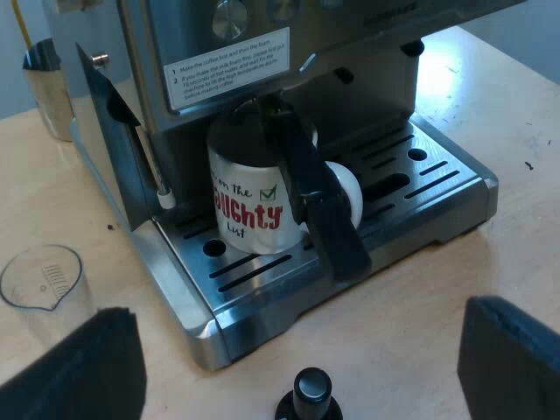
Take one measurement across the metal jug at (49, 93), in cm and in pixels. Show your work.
Physical span ≈ 10.5 cm
Edge pixels: (35, 43), (63, 141)
Span in pixels = √((63 − 35)² + (141 − 43)²) = 102 px
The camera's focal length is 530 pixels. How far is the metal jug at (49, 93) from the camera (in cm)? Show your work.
Depth = focal length × physical span / span in pixels = 530 × 10.5 / 102 = 54.6 cm
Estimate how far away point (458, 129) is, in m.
0.63
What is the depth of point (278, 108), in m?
0.32
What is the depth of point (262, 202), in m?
0.38
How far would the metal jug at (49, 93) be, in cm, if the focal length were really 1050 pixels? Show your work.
Depth = focal length × physical span / span in pixels = 1050 × 10.5 / 102 = 108.1 cm
